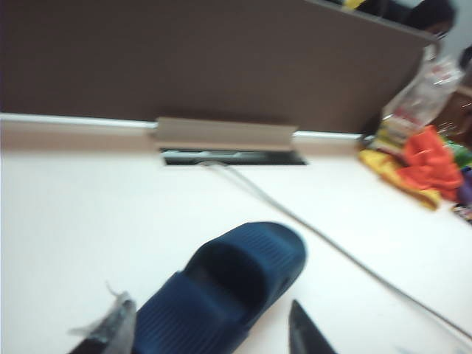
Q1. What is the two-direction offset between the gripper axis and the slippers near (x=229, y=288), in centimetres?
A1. left: 0.7 cm, then down: 22.0 cm

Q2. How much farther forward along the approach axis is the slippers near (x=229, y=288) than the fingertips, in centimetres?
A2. 21.2 cm

